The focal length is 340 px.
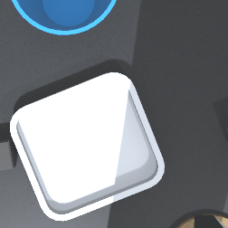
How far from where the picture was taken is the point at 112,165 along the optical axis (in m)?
0.351

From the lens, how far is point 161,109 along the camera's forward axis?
1.149ft

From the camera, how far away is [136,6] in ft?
1.090

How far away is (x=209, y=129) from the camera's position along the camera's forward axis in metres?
0.358

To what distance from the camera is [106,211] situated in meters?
0.361

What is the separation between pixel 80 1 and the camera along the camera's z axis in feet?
1.057
